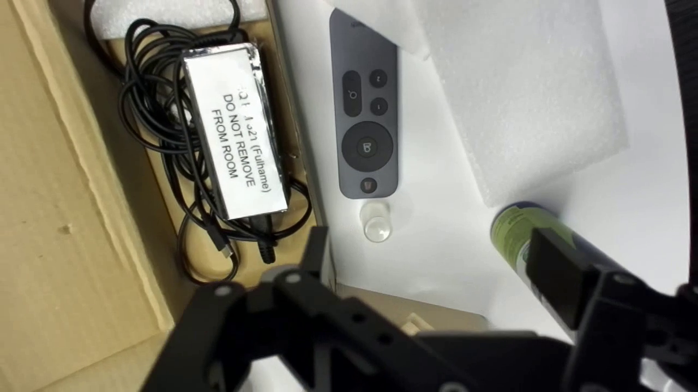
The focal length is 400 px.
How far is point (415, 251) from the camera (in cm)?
33.9
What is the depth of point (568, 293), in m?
0.13
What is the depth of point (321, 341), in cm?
9.3
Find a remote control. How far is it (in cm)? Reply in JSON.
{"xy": [364, 53], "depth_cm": 27.9}
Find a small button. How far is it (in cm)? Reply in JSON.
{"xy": [379, 77], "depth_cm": 28.5}
